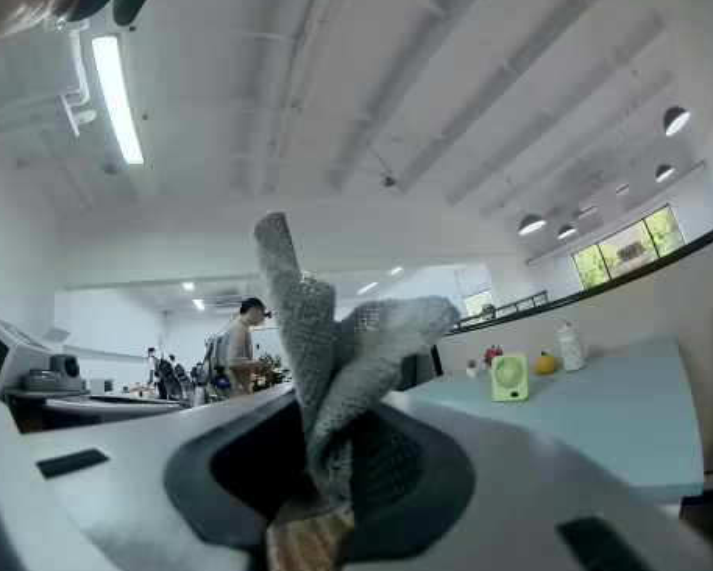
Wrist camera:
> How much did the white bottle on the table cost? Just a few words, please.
Can't tell from the photo.
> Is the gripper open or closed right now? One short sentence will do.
The gripper looks closed on the item it is holding.
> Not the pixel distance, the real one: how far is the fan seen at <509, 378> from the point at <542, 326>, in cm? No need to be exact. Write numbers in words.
Forty-two centimetres.
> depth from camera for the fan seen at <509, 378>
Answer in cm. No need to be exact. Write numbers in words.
Seventy-four centimetres.
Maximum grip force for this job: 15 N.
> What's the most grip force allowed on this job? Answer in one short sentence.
The maximum grip force is 15 N.
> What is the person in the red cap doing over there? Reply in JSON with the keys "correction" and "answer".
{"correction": "The cap is black, not red.", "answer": "The person is standing in the background, facing right."}
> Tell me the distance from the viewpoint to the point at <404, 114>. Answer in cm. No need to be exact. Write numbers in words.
Two hundred seventy-one centimetres.
